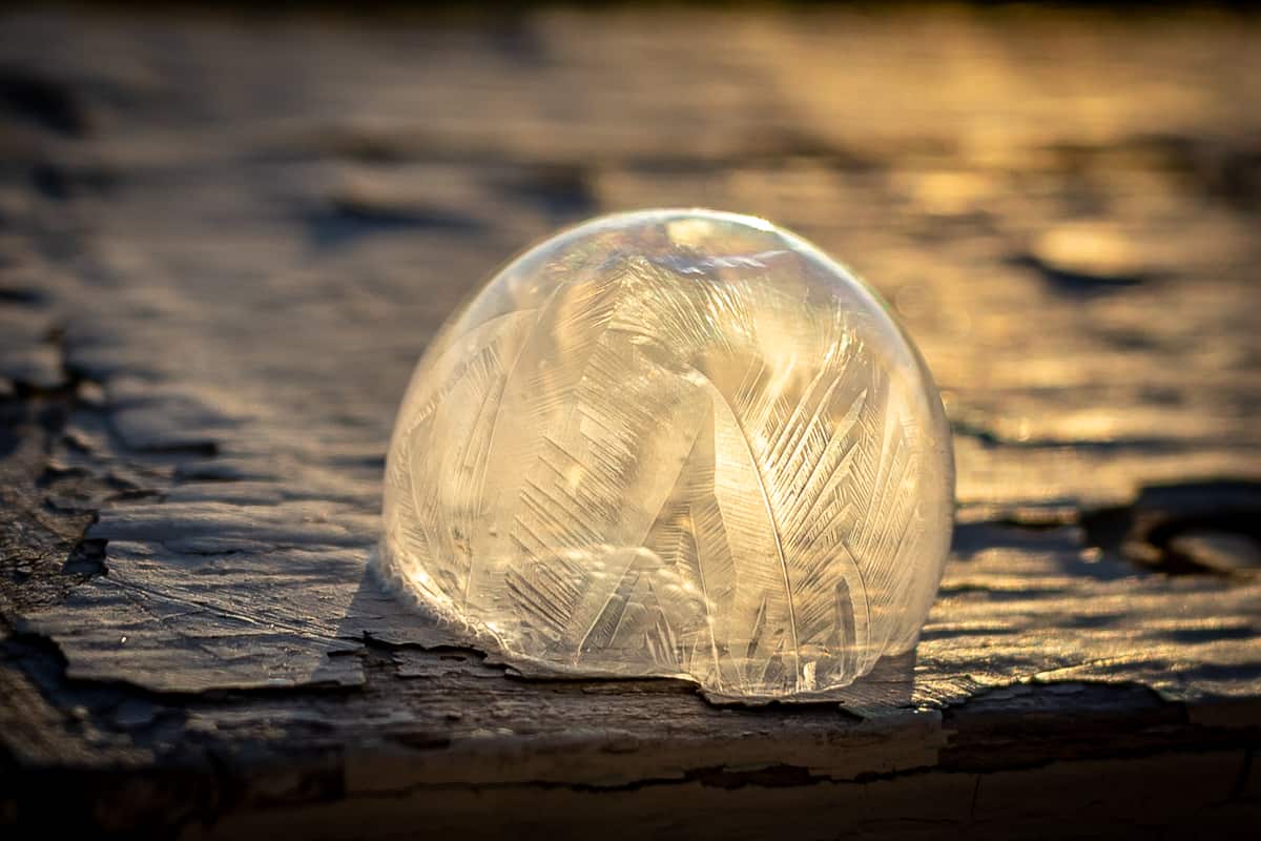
> Give me the width of the bubble dome, please. Use inches. Just the number.
2.0
> How far off is the bubble dome from whoever took this picture (inches)? Just the number.
7.6
